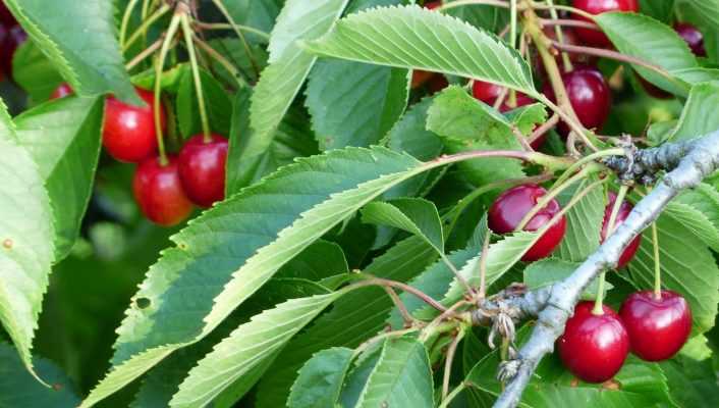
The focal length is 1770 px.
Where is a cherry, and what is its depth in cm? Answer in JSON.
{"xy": [594, 344], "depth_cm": 44.3}
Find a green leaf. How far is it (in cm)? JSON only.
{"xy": [245, 252], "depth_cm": 47.5}
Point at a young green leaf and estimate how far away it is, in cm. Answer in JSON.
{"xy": [425, 45], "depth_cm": 45.5}
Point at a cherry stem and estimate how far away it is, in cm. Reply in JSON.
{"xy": [158, 87], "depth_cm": 54.8}
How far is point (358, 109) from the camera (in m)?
0.53
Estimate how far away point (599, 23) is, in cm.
53.0
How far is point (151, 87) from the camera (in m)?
0.56
